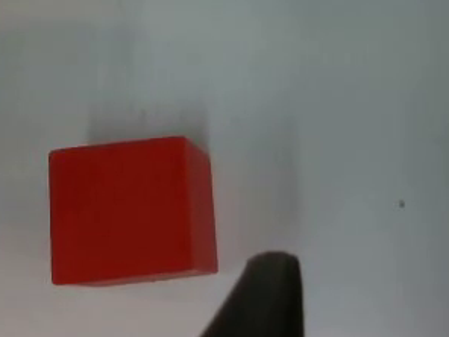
**Suppose a robot must pull the red cube at (129, 201), not push it, so it lines up with the image centre. Which side of the red cube at (129, 201) should the gripper hold, left or right?
[A] left
[B] right**
B

**Which half of the photo could be discarded by mistake without losing the red cube at (129, 201), left or right?
[A] left
[B] right**
B

